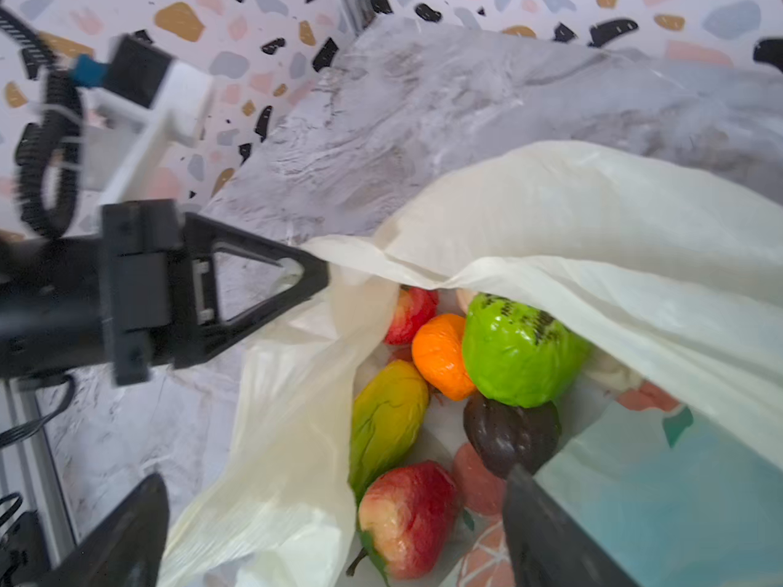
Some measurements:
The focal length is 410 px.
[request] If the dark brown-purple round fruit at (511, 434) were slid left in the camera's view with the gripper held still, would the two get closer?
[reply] yes
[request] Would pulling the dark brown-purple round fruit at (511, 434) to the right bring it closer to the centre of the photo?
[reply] no
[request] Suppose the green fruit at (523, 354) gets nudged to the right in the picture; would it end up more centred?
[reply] no
